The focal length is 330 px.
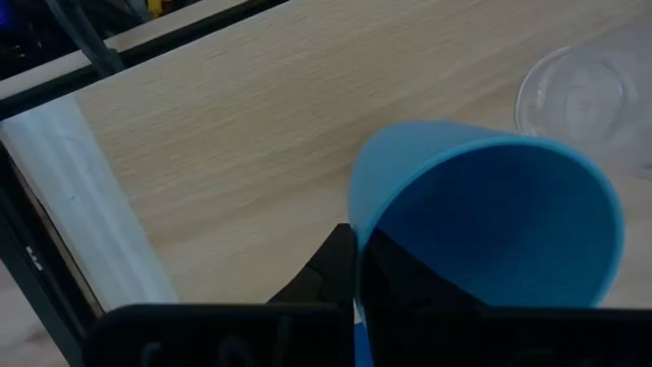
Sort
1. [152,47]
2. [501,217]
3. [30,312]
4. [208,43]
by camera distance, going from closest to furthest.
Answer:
1. [501,217]
2. [208,43]
3. [152,47]
4. [30,312]

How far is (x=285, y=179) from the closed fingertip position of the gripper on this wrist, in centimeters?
9.9

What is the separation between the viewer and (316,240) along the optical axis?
0.21 meters

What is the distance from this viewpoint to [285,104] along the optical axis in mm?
190

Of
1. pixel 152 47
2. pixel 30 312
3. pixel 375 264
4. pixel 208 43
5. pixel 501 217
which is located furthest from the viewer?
pixel 30 312

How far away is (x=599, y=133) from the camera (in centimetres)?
19.7

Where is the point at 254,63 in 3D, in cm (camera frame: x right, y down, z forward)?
(-4.2, -6.9, 18.5)

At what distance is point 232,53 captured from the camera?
184mm

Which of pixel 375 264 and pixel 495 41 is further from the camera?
pixel 495 41

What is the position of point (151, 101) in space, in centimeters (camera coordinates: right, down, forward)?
(-10.1, -4.9, 18.8)

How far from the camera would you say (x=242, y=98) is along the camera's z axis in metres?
0.19

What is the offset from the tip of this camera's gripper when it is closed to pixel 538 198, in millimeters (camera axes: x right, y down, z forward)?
(67, -15, 10)

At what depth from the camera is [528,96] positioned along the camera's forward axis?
193 millimetres

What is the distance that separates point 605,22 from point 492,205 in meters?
0.14

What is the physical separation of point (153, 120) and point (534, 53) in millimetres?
223

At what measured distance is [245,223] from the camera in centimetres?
20.3

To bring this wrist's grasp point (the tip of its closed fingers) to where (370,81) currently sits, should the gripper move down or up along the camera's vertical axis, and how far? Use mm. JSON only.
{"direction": "up", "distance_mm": 80}

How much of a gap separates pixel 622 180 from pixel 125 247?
31.2 centimetres

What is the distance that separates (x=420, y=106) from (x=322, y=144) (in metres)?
0.06

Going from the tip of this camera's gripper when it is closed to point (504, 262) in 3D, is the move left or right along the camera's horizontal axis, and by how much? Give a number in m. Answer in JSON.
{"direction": "right", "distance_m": 0.059}

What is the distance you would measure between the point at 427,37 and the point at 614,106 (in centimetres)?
12.1

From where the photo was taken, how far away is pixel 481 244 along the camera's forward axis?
0.458 ft

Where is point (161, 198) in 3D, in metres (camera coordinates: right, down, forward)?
(-0.101, 0.007, 0.199)

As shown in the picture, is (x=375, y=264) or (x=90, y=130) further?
(x=90, y=130)

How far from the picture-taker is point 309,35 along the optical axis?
7.22 inches

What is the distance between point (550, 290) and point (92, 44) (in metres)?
0.37

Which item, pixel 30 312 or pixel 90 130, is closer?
pixel 90 130
